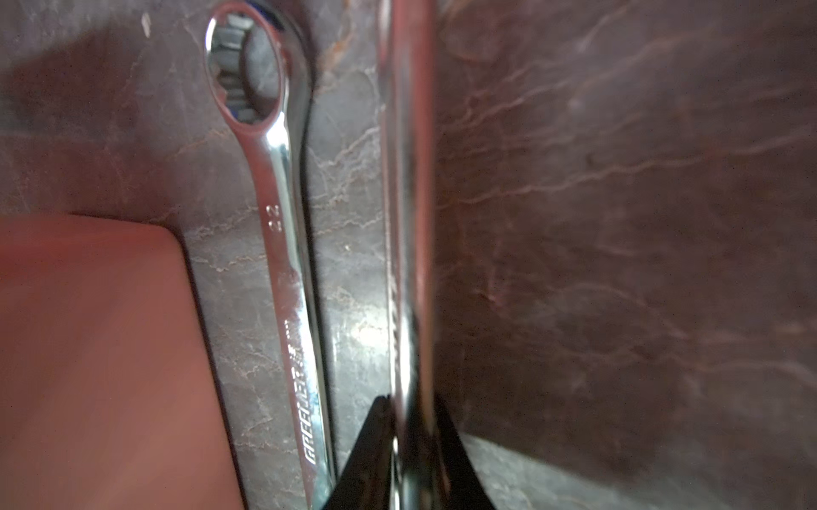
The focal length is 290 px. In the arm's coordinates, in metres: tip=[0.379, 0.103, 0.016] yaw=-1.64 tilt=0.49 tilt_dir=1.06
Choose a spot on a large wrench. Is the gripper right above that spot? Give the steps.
Large wrench: at (265, 121)
Where the gripper would land: (404, 413)
Offset right in the picture ~ -0.043 m
Offset up in the picture ~ 0.086 m
Picture right, in the arm's axes = (cos(yaw), sin(yaw)) = (cos(-1.64), sin(-1.64)) = (-0.069, -0.998)
Picture up, in the arm's axes = (-sin(yaw), cos(yaw)) = (0.998, -0.069)
Move = offset right * picture right + offset up * picture up = -0.043 * (-0.069, -0.998) + 0.086 * (0.998, -0.069) = (0.089, 0.037) m
Target = tip + move = (0.379, 0.103) + (0.089, 0.037) = (0.468, 0.140) m
Distance to move = sqrt(0.089**2 + 0.037**2) = 0.096 m
Lined up (within 0.02 m)? 0.096 >= 0.02, so no
